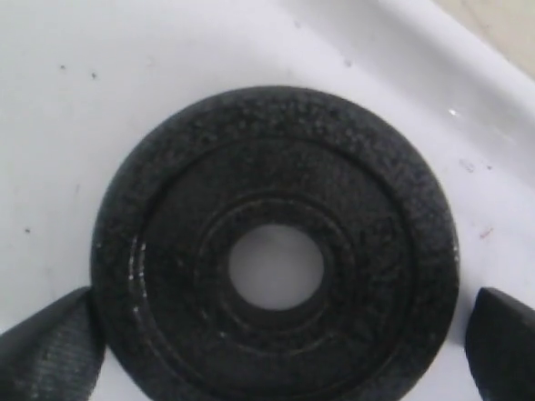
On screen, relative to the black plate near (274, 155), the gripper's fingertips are lower.
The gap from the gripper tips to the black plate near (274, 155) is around 1.9in.
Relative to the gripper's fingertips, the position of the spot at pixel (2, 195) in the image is higher.
